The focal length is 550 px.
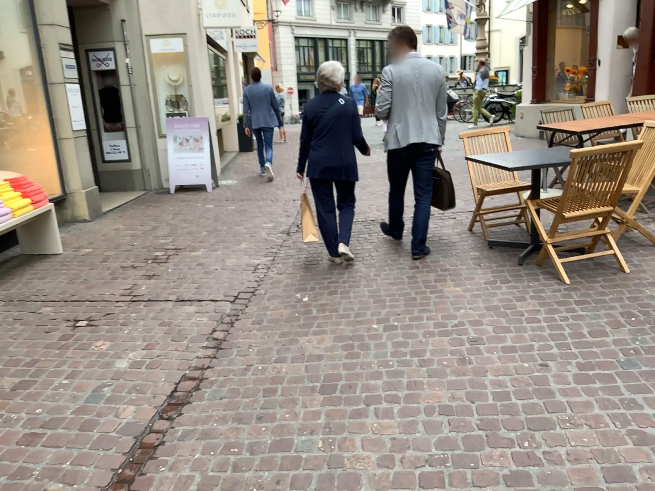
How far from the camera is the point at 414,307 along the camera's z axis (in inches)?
141

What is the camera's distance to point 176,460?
233 centimetres

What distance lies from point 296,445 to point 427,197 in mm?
2683

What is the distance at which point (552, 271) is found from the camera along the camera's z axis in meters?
3.97

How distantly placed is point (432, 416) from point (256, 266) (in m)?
2.63

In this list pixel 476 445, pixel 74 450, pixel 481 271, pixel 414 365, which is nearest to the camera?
pixel 476 445

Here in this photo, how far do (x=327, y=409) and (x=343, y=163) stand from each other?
2210 millimetres

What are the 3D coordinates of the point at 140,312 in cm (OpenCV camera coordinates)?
(-128, 47, 388)

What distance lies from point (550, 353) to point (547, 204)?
125 centimetres

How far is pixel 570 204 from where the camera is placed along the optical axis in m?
3.58

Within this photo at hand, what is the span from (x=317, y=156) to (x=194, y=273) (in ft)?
4.75

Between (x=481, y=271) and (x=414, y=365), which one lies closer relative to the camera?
(x=414, y=365)

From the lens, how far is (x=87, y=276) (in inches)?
185

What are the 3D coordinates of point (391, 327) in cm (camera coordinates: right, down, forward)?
(42, 50, 332)

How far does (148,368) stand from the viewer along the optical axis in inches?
122

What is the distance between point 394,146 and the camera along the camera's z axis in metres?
4.37

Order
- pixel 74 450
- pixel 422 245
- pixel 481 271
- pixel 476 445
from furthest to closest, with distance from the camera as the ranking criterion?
pixel 422 245, pixel 481 271, pixel 74 450, pixel 476 445

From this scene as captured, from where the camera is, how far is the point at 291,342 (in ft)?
10.7

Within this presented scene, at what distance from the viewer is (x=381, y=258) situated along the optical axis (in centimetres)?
463

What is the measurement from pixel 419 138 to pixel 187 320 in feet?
7.32

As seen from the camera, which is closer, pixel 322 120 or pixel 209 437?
pixel 209 437

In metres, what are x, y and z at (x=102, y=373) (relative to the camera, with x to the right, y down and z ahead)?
(-1.23, 0.71, 3.06)

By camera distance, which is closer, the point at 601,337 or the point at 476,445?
the point at 476,445
